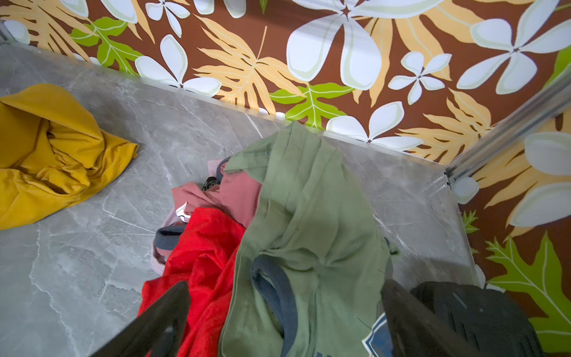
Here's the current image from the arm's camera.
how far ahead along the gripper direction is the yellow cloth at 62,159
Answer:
227 mm
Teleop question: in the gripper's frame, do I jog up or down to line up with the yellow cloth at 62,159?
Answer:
down
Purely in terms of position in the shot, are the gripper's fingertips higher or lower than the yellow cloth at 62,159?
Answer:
lower
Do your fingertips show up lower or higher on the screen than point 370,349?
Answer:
higher
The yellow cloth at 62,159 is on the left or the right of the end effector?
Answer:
left
